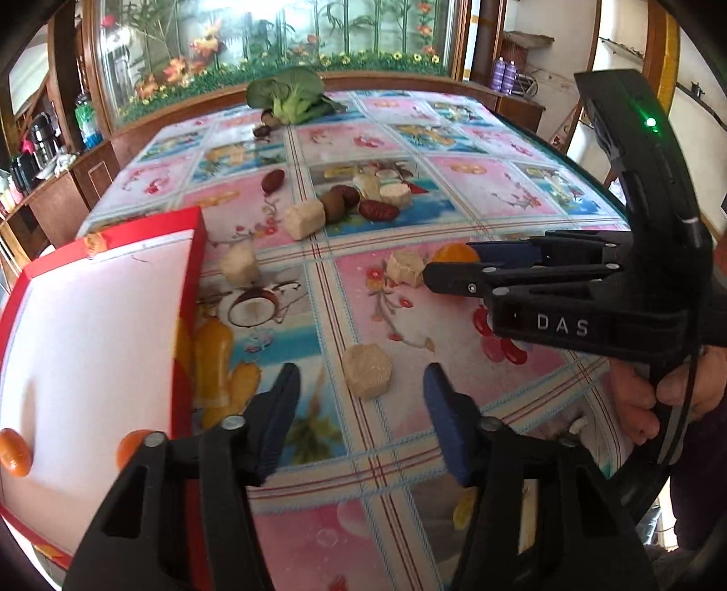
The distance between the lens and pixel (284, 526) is 9.0 cm.
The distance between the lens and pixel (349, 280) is 17.9 cm.
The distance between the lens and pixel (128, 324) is 14.2 cm.
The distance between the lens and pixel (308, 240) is 20.2 cm.
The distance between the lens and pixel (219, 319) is 15.7 cm.
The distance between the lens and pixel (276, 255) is 19.2 cm.
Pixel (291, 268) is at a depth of 18.5 cm.
